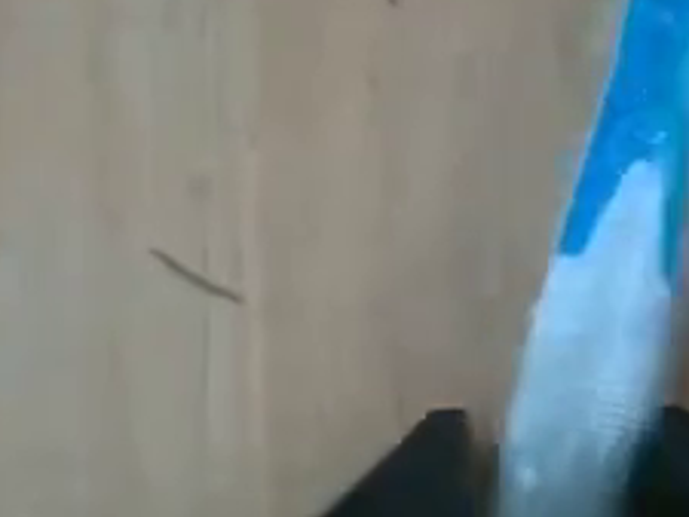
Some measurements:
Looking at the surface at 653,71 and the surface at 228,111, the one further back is the surface at 228,111.
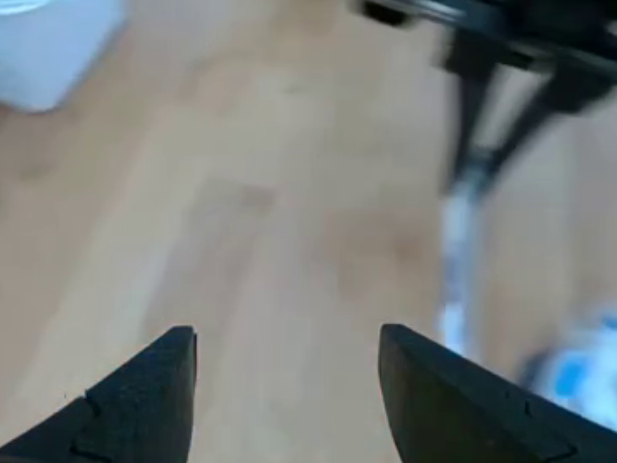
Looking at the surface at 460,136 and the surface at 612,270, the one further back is the surface at 612,270.
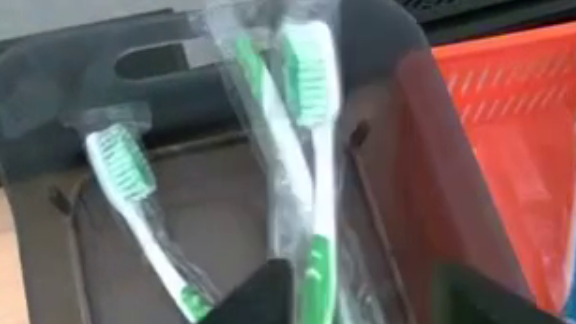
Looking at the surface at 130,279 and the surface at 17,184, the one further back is the surface at 130,279.
